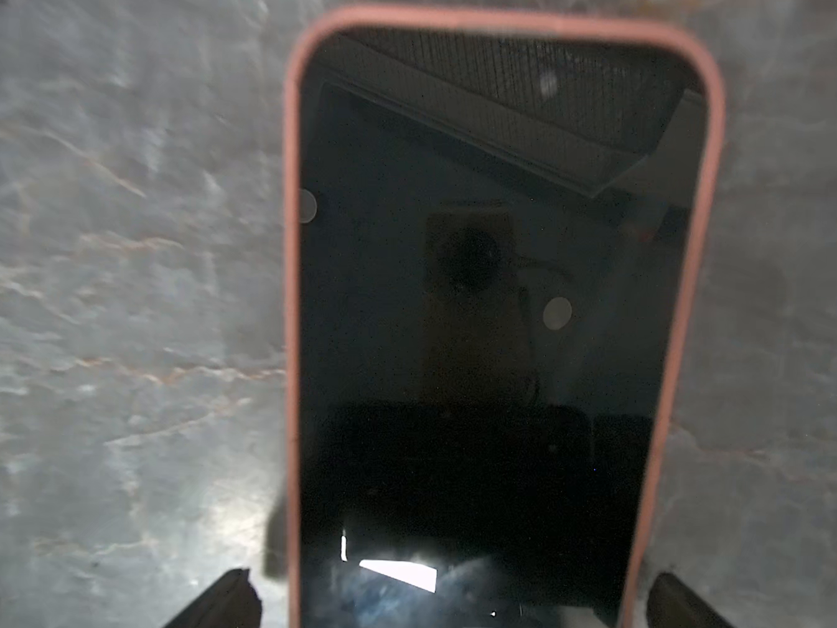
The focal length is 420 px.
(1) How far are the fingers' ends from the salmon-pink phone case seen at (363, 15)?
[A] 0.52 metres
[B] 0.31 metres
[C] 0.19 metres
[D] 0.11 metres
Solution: D
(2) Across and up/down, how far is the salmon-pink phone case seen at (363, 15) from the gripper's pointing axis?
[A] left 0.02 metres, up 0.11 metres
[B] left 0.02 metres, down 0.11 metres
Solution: A
